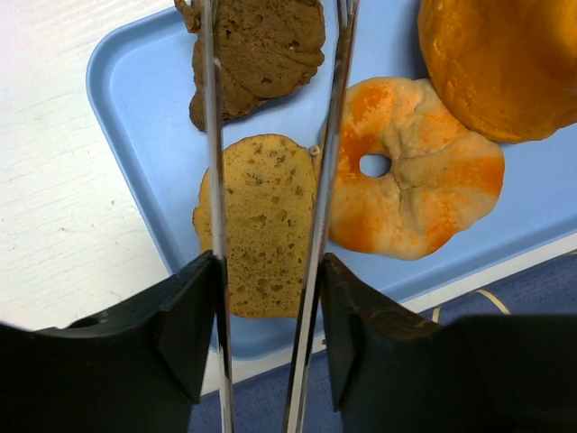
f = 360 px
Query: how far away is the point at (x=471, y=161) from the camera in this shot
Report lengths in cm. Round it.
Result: The depth is 19 cm.
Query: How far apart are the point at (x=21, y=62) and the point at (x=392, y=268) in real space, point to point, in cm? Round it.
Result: Best guess: 27 cm.
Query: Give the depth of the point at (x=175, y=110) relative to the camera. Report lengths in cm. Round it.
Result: Approximately 22 cm.
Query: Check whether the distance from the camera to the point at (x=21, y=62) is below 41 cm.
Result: Yes.
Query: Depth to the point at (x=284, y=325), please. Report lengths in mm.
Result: It's about 244 mm away.
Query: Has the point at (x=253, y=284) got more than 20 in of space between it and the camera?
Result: No.
